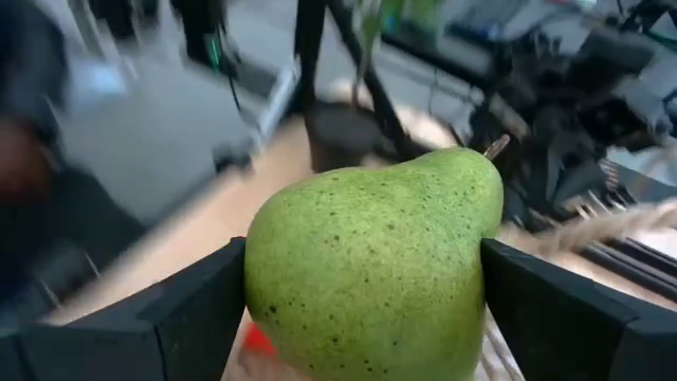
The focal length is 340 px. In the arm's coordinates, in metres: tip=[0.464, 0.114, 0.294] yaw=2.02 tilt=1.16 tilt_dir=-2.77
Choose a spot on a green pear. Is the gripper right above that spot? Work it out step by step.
Green pear: at (376, 266)
Going straight down, the gripper lands at: (369, 251)
Offset right in the image ≈ -0.004 m
Offset up in the image ≈ -0.017 m
Image right, in the arm's axes = (cos(yaw), sin(yaw)) = (cos(2.02), sin(2.02)) = (-0.434, 0.901)
Image up, in the arm's axes = (-sin(yaw), cos(yaw)) = (-0.901, -0.434)
Move = offset right × image right + offset up × image up = -0.004 × (-0.434, 0.901) + (-0.017) × (-0.901, -0.434) = (0.017, 0.004) m
Target = tip + move = (0.464, 0.114) + (0.017, 0.004) = (0.481, 0.118) m
Distance to move = √(0.017² + 0.004²) = 0.017 m
Lined up (within 0.02 m)? 0.017 < 0.02, so yes
